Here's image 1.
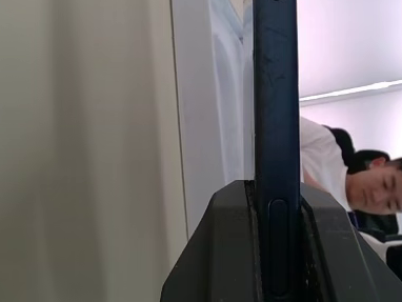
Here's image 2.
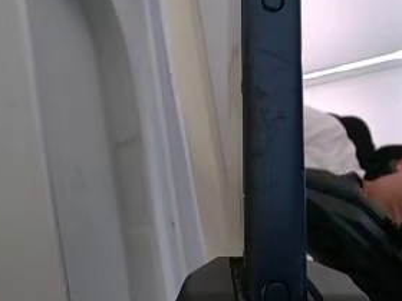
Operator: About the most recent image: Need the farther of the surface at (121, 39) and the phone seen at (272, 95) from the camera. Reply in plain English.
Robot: That would be the surface at (121, 39).
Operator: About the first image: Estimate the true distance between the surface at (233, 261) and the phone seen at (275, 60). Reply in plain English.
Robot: It comes to 0.038 m.
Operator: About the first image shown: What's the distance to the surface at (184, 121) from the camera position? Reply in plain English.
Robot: The depth is 0.256 m.
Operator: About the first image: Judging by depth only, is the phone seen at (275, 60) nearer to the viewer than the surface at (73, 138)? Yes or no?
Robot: yes
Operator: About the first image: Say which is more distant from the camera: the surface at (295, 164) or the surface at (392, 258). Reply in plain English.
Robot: It's the surface at (392, 258).
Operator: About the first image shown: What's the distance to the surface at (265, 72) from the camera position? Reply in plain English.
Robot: The surface at (265, 72) sits about 0.078 m away.
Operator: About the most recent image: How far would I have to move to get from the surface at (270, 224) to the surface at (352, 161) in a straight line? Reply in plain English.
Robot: About 1.138 m.
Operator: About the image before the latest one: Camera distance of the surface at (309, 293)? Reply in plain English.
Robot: That's 0.065 m.
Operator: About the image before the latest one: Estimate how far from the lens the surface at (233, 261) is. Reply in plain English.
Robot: The surface at (233, 261) sits about 0.064 m away.
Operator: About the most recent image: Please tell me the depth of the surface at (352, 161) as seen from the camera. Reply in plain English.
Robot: Maybe 1.173 m.
